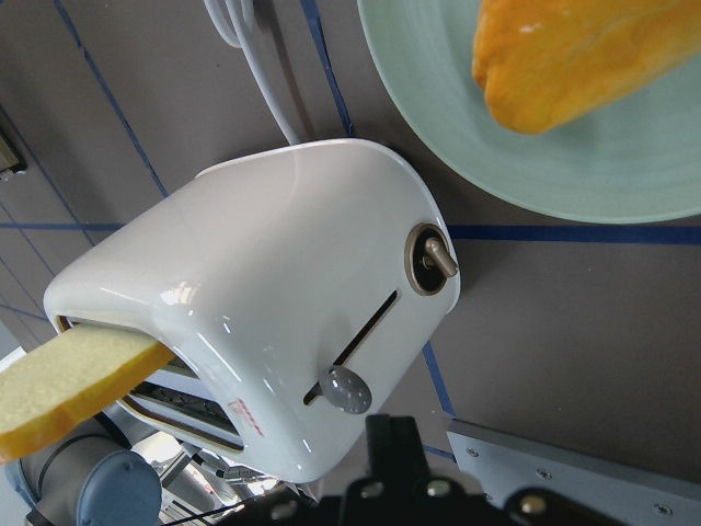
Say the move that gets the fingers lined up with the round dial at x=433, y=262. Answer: right 0.034 meters and up 0.046 meters
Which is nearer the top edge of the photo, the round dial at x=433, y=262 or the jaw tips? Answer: the round dial at x=433, y=262
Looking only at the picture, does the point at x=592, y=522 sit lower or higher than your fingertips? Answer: lower
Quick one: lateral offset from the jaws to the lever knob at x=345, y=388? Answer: left 0.016 meters
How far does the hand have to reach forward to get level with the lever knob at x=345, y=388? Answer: 0.062 meters
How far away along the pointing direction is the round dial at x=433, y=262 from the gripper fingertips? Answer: 0.139 meters
